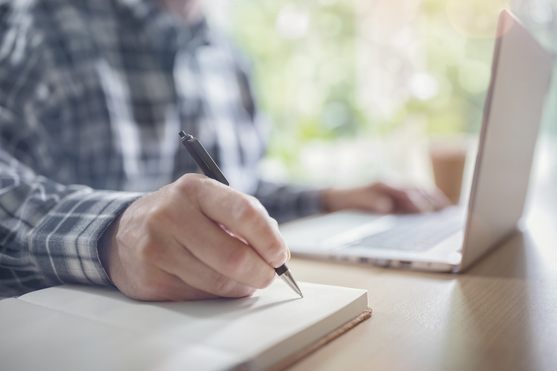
1. is the pen at <220, 177> further away than 5.2 inches from cam
Yes.
2. How far does the camera sit from the shirt cuff at <77, 235> (inches)? Tell me briefly.
12.9 inches.
3. How far away from the viewer does the beige cup sit (inches)? Tell me briefly.
Roughly 30.5 inches from the viewpoint.
